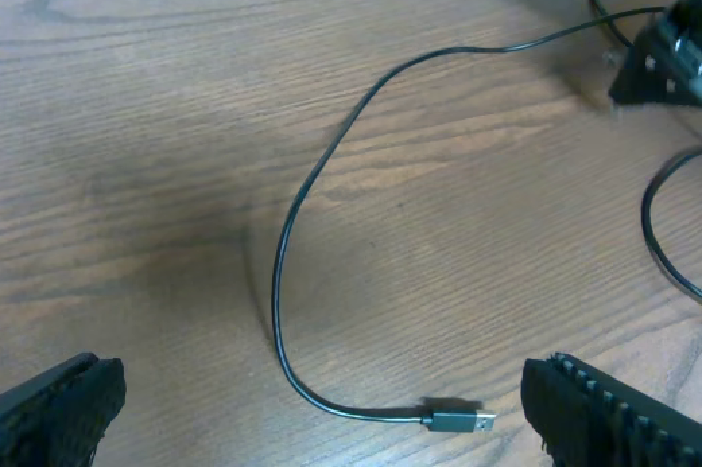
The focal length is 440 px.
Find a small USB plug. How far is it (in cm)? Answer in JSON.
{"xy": [446, 420], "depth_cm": 26.2}
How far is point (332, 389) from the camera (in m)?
0.265
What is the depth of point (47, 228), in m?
0.283
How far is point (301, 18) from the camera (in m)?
0.384
